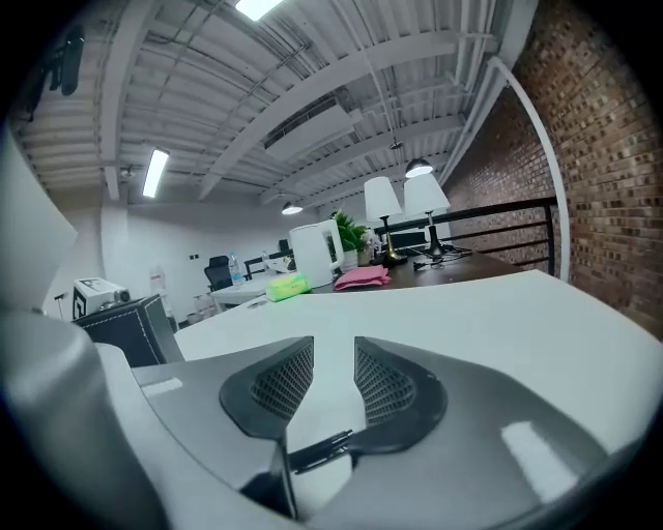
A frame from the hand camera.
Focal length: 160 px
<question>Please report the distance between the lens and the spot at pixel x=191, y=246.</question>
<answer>Its depth is about 102.7 in.</answer>
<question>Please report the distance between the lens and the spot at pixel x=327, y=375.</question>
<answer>Its depth is about 5.7 in.</answer>
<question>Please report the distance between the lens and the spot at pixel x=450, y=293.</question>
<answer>Its depth is about 10.0 in.</answer>
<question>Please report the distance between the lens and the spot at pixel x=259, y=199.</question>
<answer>Its depth is about 160.6 in.</answer>
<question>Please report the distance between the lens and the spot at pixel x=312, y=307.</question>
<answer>Its depth is about 14.0 in.</answer>
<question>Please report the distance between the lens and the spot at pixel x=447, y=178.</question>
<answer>Its depth is about 153.6 in.</answer>
